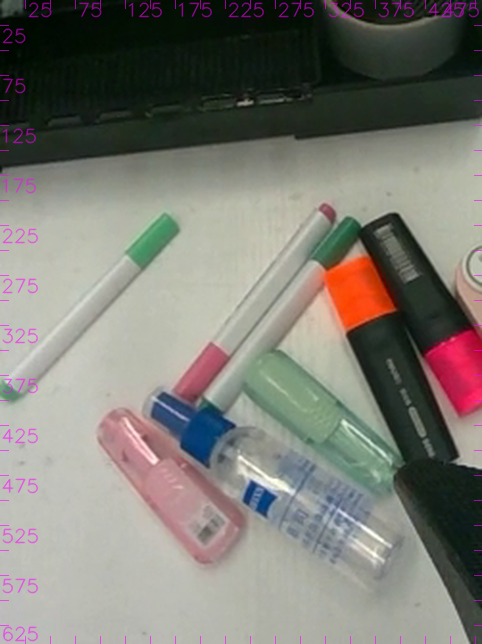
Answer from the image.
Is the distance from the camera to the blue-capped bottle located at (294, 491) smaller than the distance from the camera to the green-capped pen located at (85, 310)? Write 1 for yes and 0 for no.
1
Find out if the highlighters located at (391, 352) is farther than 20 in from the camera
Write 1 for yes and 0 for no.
0
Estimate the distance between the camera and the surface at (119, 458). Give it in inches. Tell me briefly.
Roughly 14.7 in from the viewpoint.
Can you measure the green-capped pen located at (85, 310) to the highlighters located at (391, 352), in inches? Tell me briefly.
Approximately 6.3 in.
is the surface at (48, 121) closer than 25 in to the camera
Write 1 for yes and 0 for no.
1
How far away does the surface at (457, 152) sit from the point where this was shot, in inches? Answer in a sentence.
That's 15.2 in.
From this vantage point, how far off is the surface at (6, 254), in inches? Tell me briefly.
16.7 in.
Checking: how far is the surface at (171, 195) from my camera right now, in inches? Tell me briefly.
Around 16.3 in.
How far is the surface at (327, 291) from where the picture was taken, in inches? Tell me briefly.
14.9 in or so.
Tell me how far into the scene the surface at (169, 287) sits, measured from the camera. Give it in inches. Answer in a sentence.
It's roughly 15.7 in from the lens.
